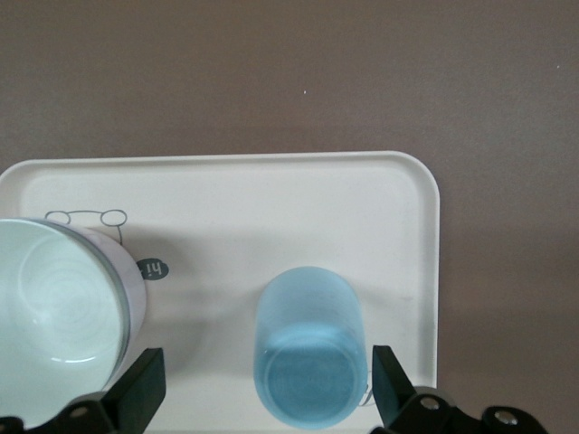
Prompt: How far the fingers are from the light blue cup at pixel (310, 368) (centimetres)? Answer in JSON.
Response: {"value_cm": 2.1}

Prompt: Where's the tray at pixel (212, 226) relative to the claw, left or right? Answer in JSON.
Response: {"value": "left"}

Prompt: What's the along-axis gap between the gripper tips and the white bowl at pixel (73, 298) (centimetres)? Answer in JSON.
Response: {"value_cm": 7.3}

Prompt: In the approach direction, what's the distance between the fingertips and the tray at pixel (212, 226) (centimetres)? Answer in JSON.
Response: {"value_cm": 8.8}

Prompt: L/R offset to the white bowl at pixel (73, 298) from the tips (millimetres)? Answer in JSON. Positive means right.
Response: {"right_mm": -139}

